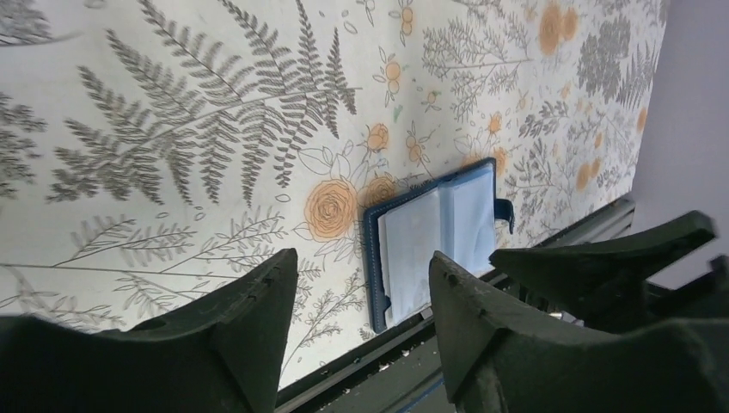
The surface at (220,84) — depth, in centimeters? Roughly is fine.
Looks like 18 centimeters.
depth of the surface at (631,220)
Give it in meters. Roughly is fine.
About 0.69 meters from the camera.
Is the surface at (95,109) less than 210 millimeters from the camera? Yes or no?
Yes
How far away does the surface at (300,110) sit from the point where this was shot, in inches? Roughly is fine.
Around 8 inches.
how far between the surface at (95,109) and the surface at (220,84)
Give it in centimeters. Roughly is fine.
roughly 5 centimeters
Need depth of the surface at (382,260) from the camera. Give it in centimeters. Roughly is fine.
Estimated at 26 centimeters.
